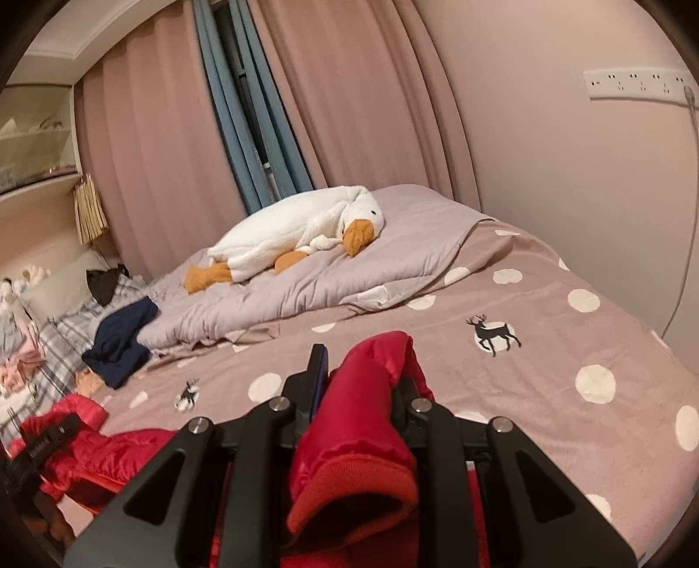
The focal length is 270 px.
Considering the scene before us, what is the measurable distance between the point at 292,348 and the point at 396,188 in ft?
3.100

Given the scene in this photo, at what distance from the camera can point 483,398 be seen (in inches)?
11.59

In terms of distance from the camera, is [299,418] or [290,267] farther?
[290,267]

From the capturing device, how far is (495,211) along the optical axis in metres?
1.273

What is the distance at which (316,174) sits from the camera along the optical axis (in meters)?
1.270

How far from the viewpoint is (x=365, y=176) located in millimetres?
1304

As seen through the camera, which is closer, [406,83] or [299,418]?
[299,418]

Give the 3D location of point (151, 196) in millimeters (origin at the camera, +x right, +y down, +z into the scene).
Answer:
(-1214, -544, 1241)

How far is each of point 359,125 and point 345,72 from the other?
318mm

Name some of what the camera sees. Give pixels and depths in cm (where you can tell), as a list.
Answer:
- power strip (638,83)
- blanket (568,393): 23.7 cm
- goose (297,227): 77.3 cm

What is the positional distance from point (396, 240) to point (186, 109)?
1399mm

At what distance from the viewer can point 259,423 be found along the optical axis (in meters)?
0.070

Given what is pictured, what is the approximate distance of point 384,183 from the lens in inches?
52.21

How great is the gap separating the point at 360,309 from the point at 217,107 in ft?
4.386

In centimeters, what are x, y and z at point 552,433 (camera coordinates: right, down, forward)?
(23.1, 16.9, 20.7)

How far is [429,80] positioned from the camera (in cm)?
109.0

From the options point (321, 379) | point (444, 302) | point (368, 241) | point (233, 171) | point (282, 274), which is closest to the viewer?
point (321, 379)

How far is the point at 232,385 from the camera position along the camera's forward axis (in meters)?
0.473
